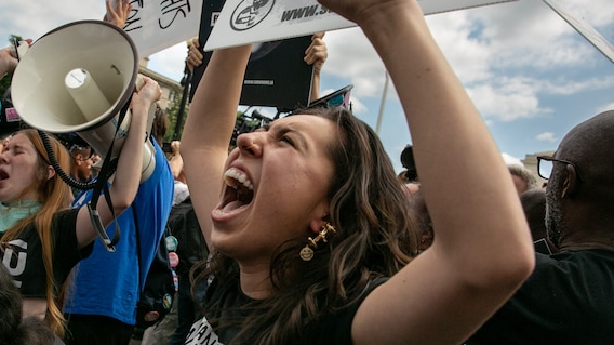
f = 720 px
Query: In this picture, how far from the camera is the blue t-shirt near (x=124, y=266)? (Unit: metres) Round it.
Result: Approximately 2.5 m
